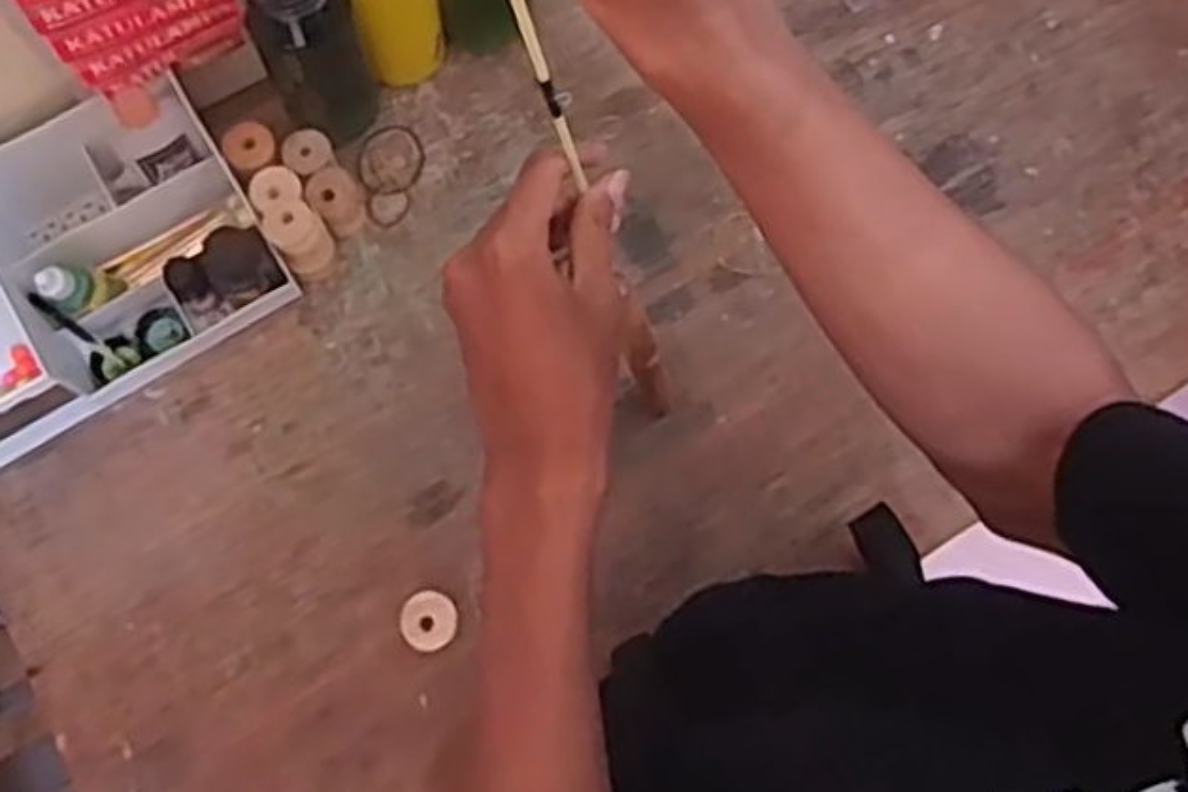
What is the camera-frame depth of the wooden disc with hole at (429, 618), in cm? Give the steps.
Opposite edges: (428, 589), (428, 655)
True size across the view ~ 4.0 cm
Size in pixels = 655 - 589 = 66 px
Focal length ~ 1170 px
Distance = focal length * true size / size in pixels = 1170 * 4.0 / 66 = 70.9 cm
